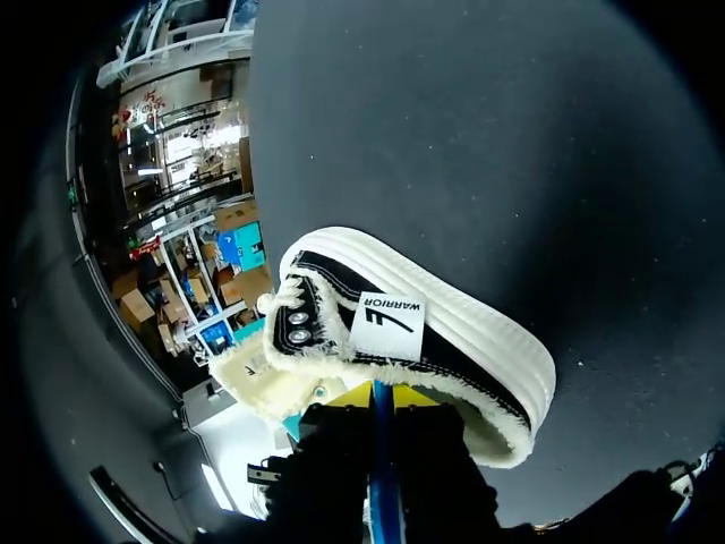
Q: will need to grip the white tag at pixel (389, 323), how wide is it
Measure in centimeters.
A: 3.2 centimeters
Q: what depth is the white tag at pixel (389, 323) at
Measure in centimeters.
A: 10.6 centimeters
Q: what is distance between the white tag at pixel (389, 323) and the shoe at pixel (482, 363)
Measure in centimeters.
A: 4.4 centimeters
